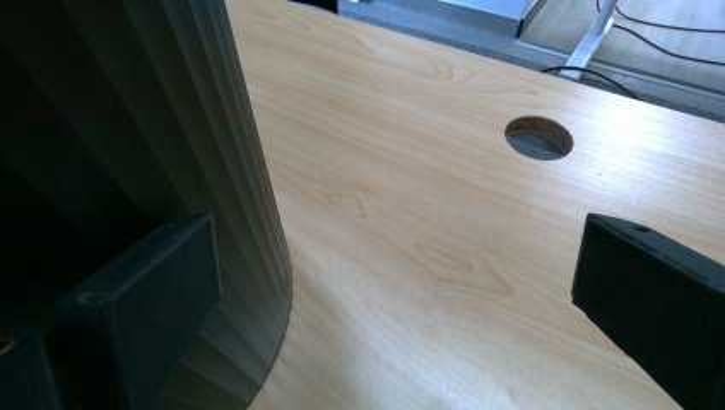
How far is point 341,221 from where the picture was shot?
0.244m

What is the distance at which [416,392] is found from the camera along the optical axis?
181 mm

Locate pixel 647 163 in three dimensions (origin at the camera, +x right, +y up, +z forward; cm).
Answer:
(20.5, 3.0, 26.4)

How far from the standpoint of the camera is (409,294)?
21.1 centimetres

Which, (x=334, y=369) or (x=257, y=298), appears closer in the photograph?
(x=257, y=298)

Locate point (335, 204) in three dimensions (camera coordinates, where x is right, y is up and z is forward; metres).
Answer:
(-0.018, 0.000, 0.253)

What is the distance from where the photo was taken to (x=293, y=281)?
8.65 inches

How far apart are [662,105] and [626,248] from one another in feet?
5.165

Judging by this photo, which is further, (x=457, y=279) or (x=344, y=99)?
(x=344, y=99)

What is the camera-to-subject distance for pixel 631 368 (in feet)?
0.599

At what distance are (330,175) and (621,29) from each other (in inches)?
72.71

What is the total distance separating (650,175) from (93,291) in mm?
317

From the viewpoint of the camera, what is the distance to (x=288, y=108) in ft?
1.042

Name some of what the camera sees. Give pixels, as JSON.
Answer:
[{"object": "bin wall", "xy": [171, 103]}]

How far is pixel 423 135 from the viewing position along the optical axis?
29.0cm

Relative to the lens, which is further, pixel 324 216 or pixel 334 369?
pixel 324 216

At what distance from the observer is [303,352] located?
19.4cm

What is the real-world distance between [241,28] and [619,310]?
43.7 centimetres
